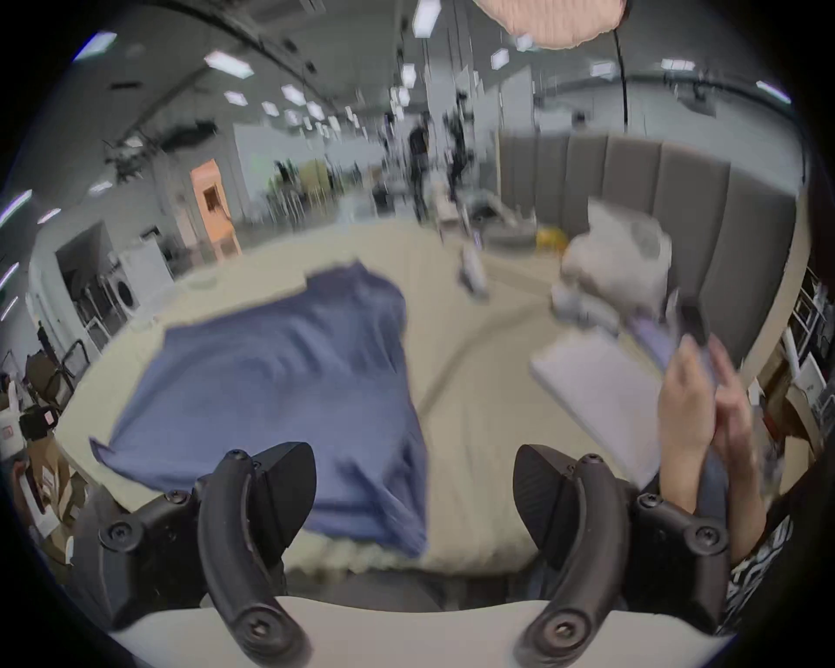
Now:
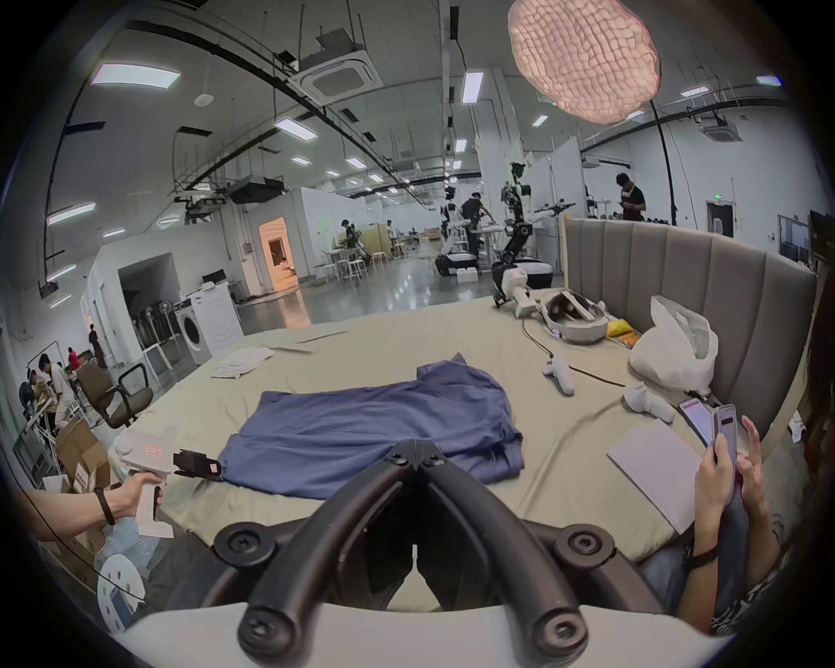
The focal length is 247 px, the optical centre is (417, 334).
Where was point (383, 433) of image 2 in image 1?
[266, 354]
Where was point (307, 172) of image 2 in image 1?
[242, 110]
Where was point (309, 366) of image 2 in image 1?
[214, 296]
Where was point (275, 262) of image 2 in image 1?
[210, 210]
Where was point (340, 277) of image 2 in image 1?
[276, 217]
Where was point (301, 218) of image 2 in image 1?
[234, 158]
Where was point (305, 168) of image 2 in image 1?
[241, 107]
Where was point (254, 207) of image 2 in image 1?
[185, 153]
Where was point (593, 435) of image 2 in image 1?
[510, 343]
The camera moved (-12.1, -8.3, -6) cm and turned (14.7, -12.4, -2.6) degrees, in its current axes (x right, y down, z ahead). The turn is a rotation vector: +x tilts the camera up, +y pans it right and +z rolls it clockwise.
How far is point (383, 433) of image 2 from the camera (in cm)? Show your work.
Same point in image 1: (266, 354)
Lens distortion: too large to triangulate
Depth by eye: about 47.8 cm
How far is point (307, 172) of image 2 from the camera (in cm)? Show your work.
Same point in image 1: (242, 110)
Lens distortion: too large to triangulate
Depth by eye: about 647.8 cm
